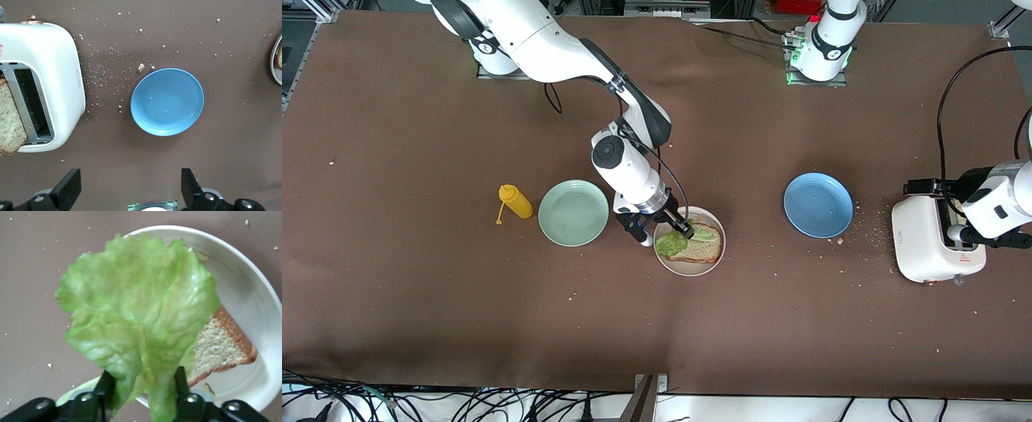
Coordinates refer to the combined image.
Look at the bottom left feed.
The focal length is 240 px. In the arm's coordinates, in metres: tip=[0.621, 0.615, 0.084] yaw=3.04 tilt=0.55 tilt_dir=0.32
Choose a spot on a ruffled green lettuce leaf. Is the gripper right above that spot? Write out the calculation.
Ruffled green lettuce leaf: at (139, 311)
Going straight down, the gripper lands at: (146, 379)
Offset right in the image ≈ 0.004 m
Offset up in the image ≈ 0.057 m
Image right, in the arm's axes = (cos(yaw), sin(yaw)) = (cos(3.04), sin(3.04)) = (-0.995, 0.101)
Image up, in the arm's axes = (-sin(yaw), cos(yaw)) = (-0.101, -0.995)
Move = offset right × image right + offset up × image up = 0.004 × (-0.995, 0.101) + 0.057 × (-0.101, -0.995) = (-0.010, -0.056) m
Target = tip + move = (0.621, 0.615) + (-0.010, -0.056) = (0.611, 0.559) m
Distance to move = √((-0.010)² + (-0.056)²) = 0.057 m
Lined up (within 0.02 m)? 0.057 ≥ 0.02, so no
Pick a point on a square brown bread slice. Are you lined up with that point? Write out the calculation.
Square brown bread slice: at (221, 347)
Going straight down, the gripper lands at: (146, 379)
Offset right in the image ≈ 0.035 m
Offset up in the image ≈ 0.000 m
Image right, in the arm's axes = (cos(yaw), sin(yaw)) = (cos(3.04), sin(3.04)) = (-0.995, 0.101)
Image up, in the arm's axes = (-sin(yaw), cos(yaw)) = (-0.101, -0.995)
Move = offset right × image right + offset up × image up = 0.035 × (-0.995, 0.101) + 0.000 × (-0.101, -0.995) = (-0.035, 0.004) m
Target = tip + move = (0.621, 0.615) + (-0.035, 0.004) = (0.586, 0.619) m
Distance to move = √((-0.035)² + 0.004²) = 0.035 m
Lined up (within 0.02 m)? 0.035 ≥ 0.02, so no
